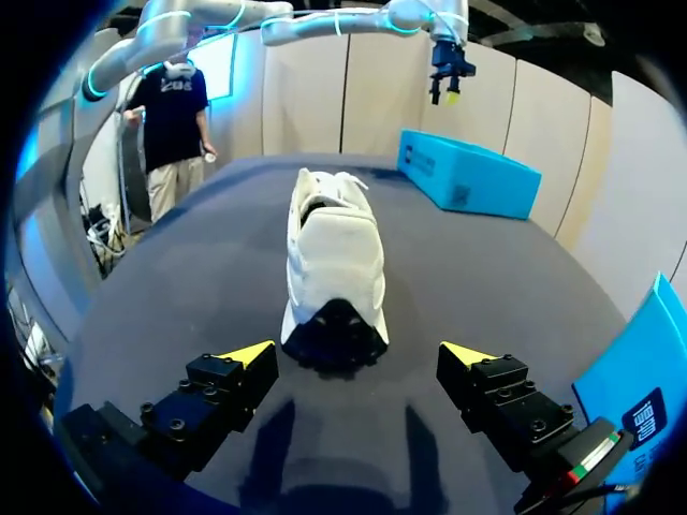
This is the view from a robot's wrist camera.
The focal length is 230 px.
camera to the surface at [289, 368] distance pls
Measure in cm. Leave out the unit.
16.4

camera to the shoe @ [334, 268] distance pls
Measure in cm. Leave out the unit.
12.3

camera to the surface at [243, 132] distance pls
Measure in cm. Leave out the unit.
153.5

